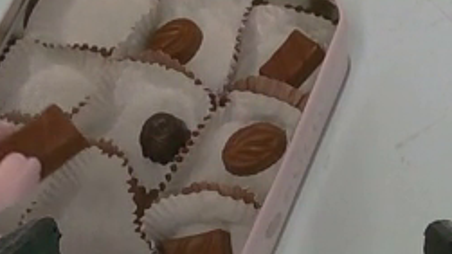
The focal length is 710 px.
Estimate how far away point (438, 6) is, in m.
0.40
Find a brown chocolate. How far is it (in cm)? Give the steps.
Location: (44, 137)
Edges: (24, 124), (56, 168)
Apparent size = sqrt((56 - 24)^2 + (168 - 124)^2) = 54 px
Actual size ≈ 2.3 cm
Distance = focal length * actual size / apparent size = 710 * 2.3 / 54 = 30.2 cm
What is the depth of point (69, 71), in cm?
41.5
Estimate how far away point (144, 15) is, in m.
0.40
